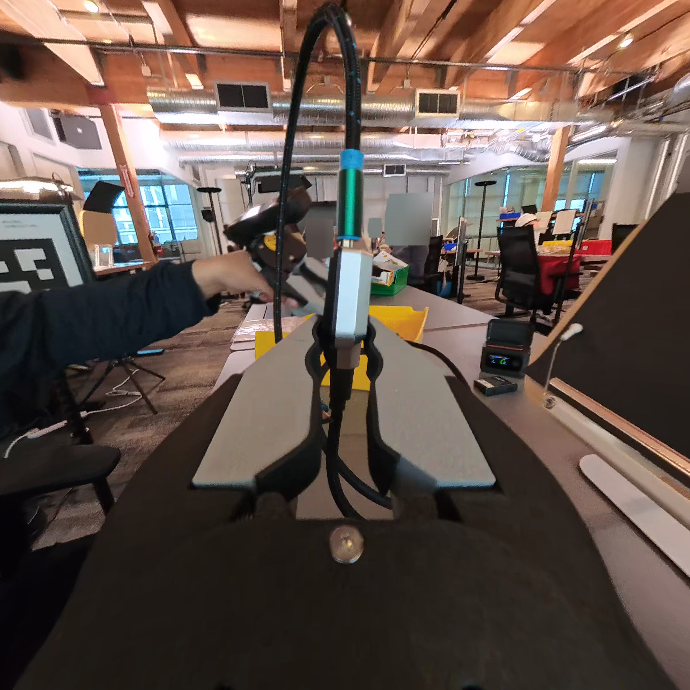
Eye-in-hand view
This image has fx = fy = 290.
**What is the distance between the camera and the spot at pixel (19, 517)?**
0.45 m

**Give the depth of the spot at pixel (689, 5) relative to the camera.**
3.48 m

**What's farther from the viewpoint: the spot at pixel (667, 532) or the spot at pixel (624, 82)?**
the spot at pixel (624, 82)

